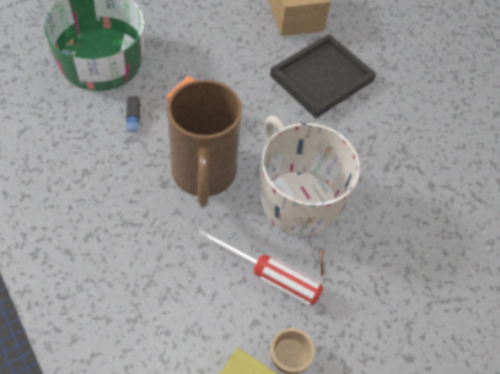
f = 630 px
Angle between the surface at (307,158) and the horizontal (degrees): 82
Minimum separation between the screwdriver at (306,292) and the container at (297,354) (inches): 1.1
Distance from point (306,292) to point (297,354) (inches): 2.2
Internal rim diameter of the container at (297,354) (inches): 1.3
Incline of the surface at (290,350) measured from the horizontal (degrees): 0
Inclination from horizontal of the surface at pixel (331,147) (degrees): 88
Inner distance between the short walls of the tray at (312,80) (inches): 3.2
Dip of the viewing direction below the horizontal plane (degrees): 58
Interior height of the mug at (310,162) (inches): 2.9
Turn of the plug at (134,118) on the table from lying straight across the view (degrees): 87
